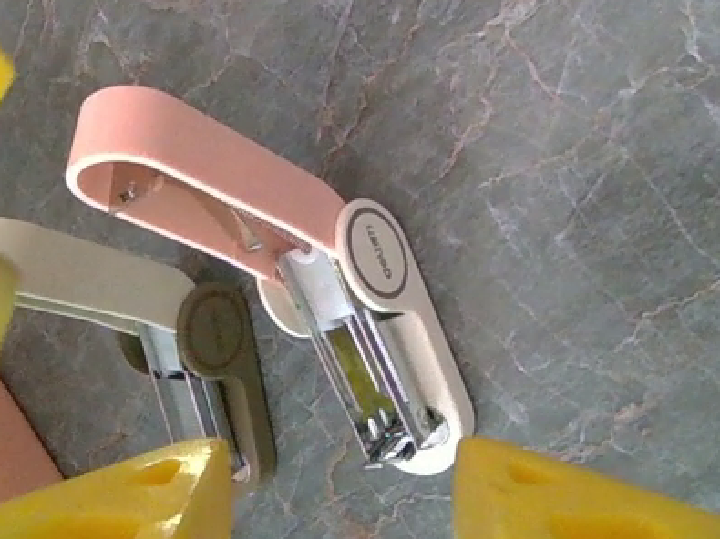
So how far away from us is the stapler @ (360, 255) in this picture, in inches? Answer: 6.0 in.
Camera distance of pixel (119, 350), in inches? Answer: 9.4 in.
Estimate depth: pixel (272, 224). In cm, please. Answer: 15.1 cm.
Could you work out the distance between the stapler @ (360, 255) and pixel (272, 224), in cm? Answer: 2.0 cm.
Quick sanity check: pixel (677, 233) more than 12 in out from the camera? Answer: No.
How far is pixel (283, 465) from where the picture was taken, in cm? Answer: 21.1 cm.
